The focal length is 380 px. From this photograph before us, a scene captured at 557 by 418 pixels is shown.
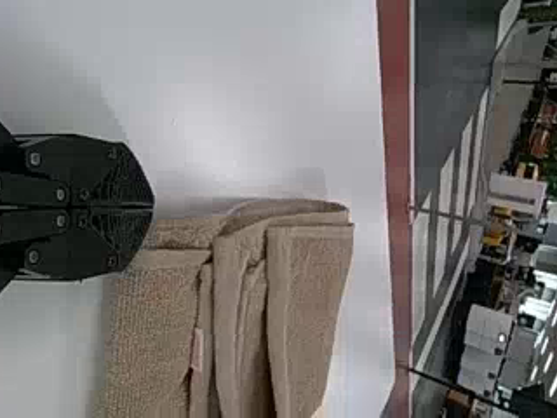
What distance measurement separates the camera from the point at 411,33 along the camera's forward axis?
8.951ft

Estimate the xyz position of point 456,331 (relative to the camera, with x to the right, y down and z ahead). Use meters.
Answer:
(3.919, 2.700, 8.279)

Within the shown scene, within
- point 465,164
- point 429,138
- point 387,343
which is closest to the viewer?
point 387,343

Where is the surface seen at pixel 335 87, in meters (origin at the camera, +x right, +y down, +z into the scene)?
(0.053, -0.113, 0.352)

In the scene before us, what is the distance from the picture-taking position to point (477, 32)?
4547 millimetres

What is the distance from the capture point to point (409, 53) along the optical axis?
2.768 m

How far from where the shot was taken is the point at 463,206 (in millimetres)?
6072

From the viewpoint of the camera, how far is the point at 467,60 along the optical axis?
14.280ft

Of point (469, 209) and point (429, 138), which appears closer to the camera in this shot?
point (429, 138)

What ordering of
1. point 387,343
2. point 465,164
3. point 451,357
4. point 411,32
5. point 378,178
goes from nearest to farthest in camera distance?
point 378,178 → point 387,343 → point 411,32 → point 465,164 → point 451,357

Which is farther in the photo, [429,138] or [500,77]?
[500,77]

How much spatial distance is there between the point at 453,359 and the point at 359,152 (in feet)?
31.517

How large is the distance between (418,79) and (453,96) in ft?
4.421

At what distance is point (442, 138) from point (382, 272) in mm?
4012

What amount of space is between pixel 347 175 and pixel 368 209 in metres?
0.090

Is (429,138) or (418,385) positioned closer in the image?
(429,138)

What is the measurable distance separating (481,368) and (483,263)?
7.626 ft

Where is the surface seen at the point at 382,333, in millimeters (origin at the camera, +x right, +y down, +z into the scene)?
(184, 221, 671)

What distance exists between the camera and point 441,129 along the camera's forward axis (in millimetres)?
4022

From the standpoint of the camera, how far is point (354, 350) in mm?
572

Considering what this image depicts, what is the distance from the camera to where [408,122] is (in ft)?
10.067

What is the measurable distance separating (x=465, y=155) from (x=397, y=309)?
2.682 metres

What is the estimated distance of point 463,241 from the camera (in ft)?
23.246
